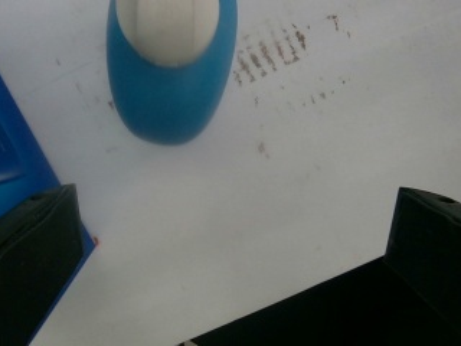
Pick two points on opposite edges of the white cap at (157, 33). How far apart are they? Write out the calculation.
Physical size ≈ 2.9 cm
Opposite edges: (124, 33), (213, 33)
Apparent size = 213 - 124 = 89 px
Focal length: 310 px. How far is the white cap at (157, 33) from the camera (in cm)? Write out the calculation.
Distance = focal length · physical size / apparent size = 310 · 2.9 / 89 = 10.1 cm
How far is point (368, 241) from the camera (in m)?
0.327
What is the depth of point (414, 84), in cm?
29.6
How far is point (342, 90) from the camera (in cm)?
29.3
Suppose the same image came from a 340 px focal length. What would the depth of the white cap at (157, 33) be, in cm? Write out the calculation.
Distance = focal length · physical size / apparent size = 340 · 2.9 / 89 = 11.1 cm
